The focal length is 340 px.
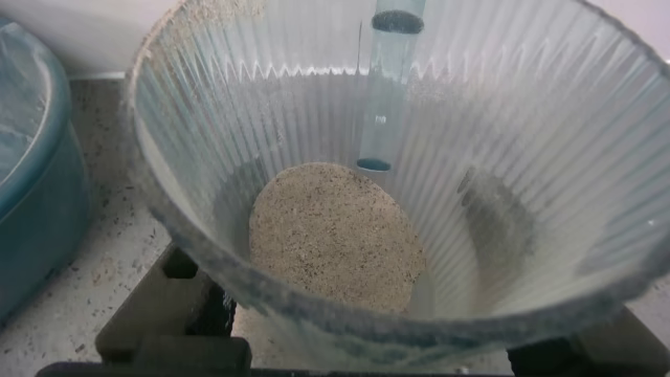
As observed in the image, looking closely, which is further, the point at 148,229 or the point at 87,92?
the point at 87,92

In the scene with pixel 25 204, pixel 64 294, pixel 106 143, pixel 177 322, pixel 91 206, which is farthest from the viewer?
pixel 106 143

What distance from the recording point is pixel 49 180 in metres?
0.12

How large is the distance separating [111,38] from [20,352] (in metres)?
0.18

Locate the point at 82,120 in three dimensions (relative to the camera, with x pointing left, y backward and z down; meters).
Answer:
(0.162, -0.217, -0.046)

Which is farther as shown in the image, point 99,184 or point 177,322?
point 99,184

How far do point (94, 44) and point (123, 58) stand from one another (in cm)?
1.7

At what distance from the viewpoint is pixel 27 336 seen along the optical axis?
0.15m

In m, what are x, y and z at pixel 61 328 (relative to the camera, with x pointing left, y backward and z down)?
(0.127, -0.157, 0.063)

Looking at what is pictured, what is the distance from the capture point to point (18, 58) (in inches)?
5.91

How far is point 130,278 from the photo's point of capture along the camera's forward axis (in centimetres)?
17.0

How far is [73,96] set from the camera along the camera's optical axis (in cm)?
22.6

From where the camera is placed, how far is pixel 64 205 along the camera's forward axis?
0.13m

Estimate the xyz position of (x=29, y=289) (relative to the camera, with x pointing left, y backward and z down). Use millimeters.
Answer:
(135, -150, 43)

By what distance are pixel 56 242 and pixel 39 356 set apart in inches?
2.14

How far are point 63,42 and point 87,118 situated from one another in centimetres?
5.0

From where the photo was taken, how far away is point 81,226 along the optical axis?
0.16m

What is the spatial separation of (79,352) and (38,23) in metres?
0.19

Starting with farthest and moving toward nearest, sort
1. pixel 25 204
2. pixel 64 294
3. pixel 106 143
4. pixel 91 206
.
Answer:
pixel 106 143
pixel 91 206
pixel 64 294
pixel 25 204

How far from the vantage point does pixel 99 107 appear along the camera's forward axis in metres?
0.22

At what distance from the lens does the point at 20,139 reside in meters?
0.19

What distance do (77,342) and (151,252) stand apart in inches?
1.93

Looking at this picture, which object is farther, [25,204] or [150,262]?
[150,262]
